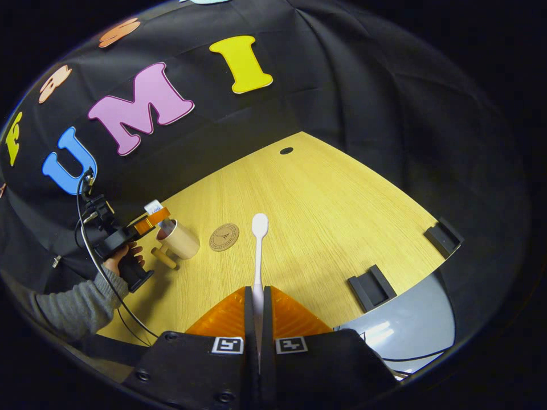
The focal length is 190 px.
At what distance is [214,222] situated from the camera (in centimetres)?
50.3

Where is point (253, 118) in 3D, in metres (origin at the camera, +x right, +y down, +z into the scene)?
(-0.070, -0.392, 0.654)

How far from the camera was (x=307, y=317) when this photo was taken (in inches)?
3.55

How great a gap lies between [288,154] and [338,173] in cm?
24.8

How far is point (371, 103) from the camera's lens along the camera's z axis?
538 millimetres

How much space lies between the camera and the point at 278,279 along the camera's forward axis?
0.297 m

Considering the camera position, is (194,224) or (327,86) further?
(327,86)

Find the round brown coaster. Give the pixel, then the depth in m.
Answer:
[225, 236], 0.433 m

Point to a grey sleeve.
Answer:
(73,311)

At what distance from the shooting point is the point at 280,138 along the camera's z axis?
76.7cm

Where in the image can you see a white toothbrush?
[258,250]

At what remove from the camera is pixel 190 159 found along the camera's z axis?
2.239ft

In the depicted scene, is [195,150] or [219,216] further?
[195,150]

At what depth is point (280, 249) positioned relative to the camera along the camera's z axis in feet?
1.150

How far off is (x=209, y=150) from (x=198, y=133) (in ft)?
0.326

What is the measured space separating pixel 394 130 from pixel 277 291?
0.770 metres

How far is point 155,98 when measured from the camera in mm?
437

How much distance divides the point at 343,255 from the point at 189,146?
679mm

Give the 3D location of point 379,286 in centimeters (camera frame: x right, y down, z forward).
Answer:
(16.3, 13.3, 21.5)

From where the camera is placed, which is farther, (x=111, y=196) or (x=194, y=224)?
(x=111, y=196)
